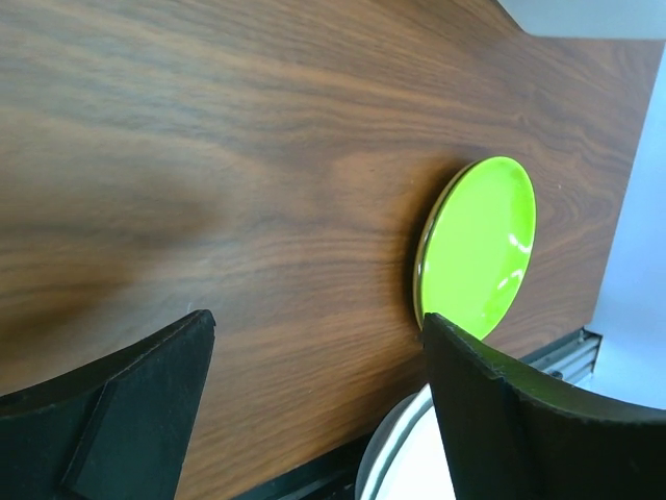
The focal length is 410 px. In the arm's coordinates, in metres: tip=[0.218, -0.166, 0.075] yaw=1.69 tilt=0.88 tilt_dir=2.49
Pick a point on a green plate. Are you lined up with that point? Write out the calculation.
Green plate: pixel (479, 245)
Going straight down, the gripper lands at: (233, 277)
Error right in the image ≈ 0.216 m
Error up in the image ≈ -0.016 m, ignoring height (the point only appears above the landing spot because of the viewpoint)
Image right, in the arm's axes = (cos(yaw), sin(yaw)) = (cos(1.69), sin(1.69)) = (-0.119, 0.993)
Image up, in the arm's axes = (-sin(yaw), cos(yaw)) = (-0.993, -0.119)
Move = error right × image right + error up × image up = 0.216 × (-0.119, 0.993) + (-0.016) × (-0.993, -0.119) = (-0.010, 0.216) m
New position = tip + move = (0.218, -0.166) + (-0.010, 0.216) = (0.208, 0.050) m
Length of the move = √((-0.010)² + 0.216²) = 0.216 m
Lined up (within 0.02 m)? 0.216 ≥ 0.02, so no
